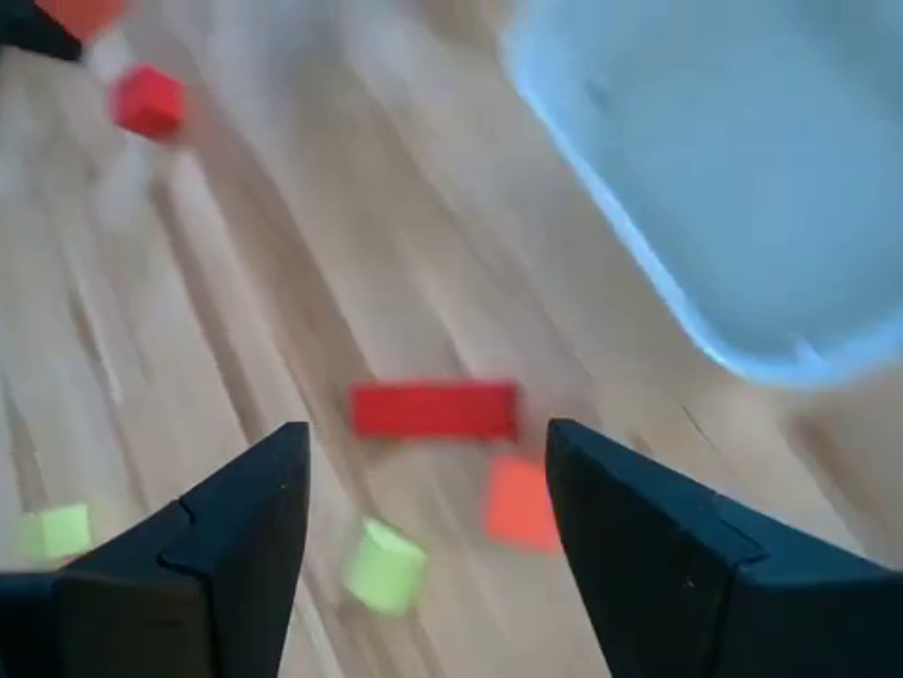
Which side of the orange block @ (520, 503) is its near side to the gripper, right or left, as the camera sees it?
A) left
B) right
A
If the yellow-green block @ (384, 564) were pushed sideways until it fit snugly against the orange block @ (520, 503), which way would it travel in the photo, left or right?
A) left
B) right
B
